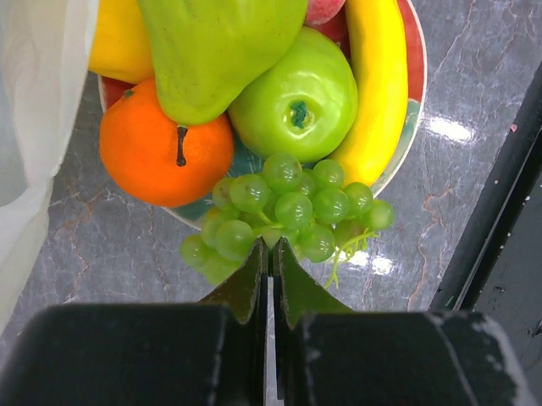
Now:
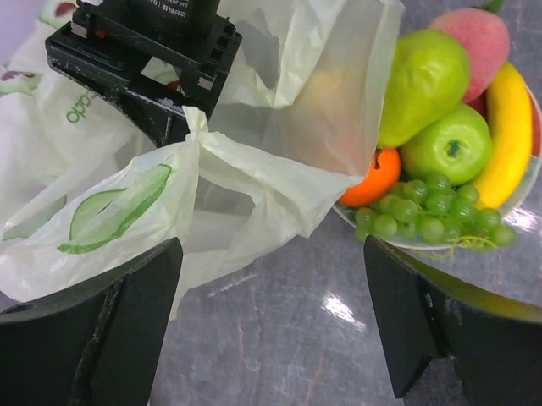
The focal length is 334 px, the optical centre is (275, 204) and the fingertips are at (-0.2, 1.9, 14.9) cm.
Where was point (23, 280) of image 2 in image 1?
out of view
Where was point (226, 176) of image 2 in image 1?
out of view
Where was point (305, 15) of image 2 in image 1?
out of view
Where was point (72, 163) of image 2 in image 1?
out of view
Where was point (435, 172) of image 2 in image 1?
[278, 152]
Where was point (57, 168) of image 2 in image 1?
out of view
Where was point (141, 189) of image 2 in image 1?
out of view
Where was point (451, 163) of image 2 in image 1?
[300, 136]
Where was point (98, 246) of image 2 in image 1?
out of view
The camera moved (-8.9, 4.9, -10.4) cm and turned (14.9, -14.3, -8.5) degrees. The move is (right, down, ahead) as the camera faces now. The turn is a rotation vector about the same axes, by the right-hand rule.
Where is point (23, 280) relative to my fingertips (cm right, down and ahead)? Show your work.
Match in image 1: out of view, so can't triangulate
Estimated depth ~ 16.8 cm
Right of the camera ~ -12.9 cm
Down from the camera ~ 3.9 cm
From the fingertips = (right, down, depth) - fingertips = (-12.9, 3.9, 16.8) - (-0.2, 1.9, 14.9) = (-12.7, 2.0, 1.9) cm
Is that point where the fingertips would close? no
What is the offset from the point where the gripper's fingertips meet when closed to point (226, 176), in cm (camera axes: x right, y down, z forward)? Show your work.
Match in image 1: out of view, so can't triangulate
Estimated depth ~ 19.2 cm
Right of the camera = (x - centre x) * depth / focal length = (226 - 275) * 19.2 / 334 = -2.8 cm
Down from the camera = (y - centre y) * depth / focal length = (176 - 204) * 19.2 / 334 = -1.6 cm
From the fingertips = (right, down, depth) - fingertips = (-2.8, -1.6, 19.2) - (-0.2, 1.9, 14.9) = (-2.6, -3.5, 4.3) cm
Is that point where the fingertips would close? no
